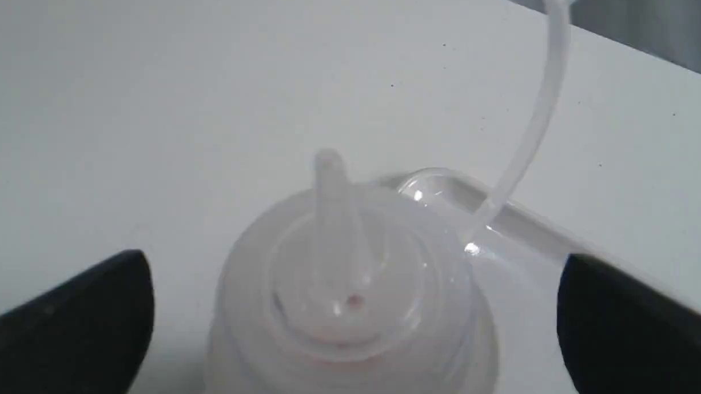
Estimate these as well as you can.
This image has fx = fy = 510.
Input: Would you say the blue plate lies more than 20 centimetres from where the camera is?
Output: I can't find the blue plate in this picture.
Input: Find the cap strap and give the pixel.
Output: (541,119)
